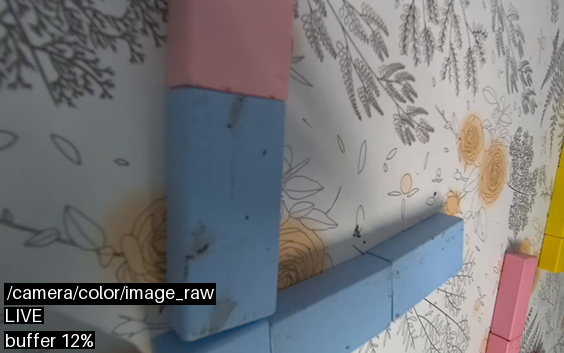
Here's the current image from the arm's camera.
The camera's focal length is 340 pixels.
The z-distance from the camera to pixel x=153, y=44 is 0.089 m.
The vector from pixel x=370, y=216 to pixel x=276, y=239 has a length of 0.062 m.
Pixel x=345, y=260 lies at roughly 0.141 m from the camera.
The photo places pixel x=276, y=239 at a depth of 0.100 m.
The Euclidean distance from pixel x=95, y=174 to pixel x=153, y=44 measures 0.033 m.
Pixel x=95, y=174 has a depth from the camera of 0.085 m.
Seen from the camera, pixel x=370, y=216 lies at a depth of 0.146 m.
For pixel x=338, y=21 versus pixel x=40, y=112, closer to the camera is pixel x=40, y=112.
